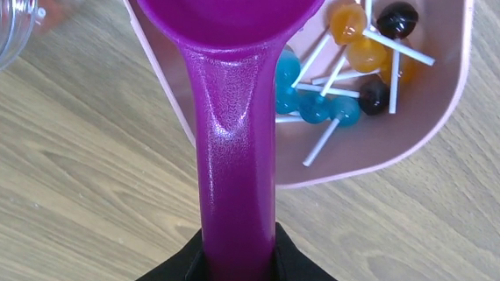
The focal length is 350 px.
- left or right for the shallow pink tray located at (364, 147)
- Easy: right.
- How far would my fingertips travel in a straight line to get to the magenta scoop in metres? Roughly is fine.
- It measures 0.09 m.
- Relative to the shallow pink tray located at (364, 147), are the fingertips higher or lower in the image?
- The fingertips are lower in the image.
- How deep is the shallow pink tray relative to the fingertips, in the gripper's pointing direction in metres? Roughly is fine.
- Around 0.03 m to go.
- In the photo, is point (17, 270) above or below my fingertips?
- In the photo, point (17, 270) is below the fingertips.
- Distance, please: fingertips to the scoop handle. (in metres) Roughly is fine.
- Roughly 0.08 m.
